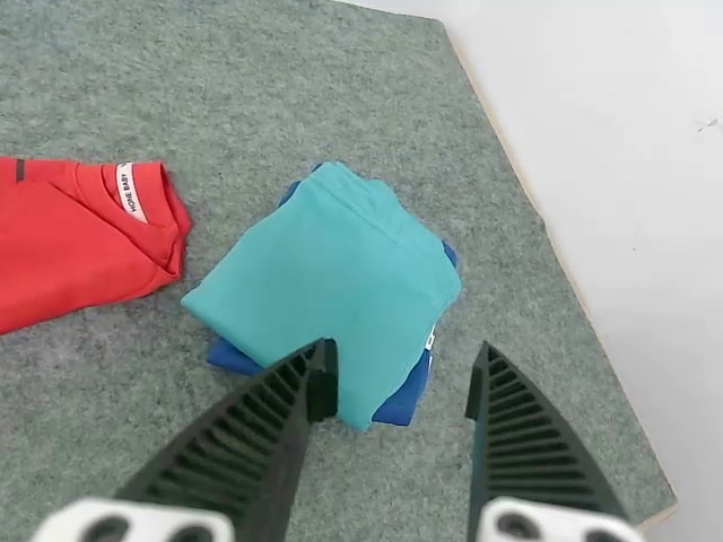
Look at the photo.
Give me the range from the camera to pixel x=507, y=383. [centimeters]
The camera is 11.3 cm from pixel x=507, y=383.

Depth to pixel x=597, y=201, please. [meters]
About 0.511 m from the camera.

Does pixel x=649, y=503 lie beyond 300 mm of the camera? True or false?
true

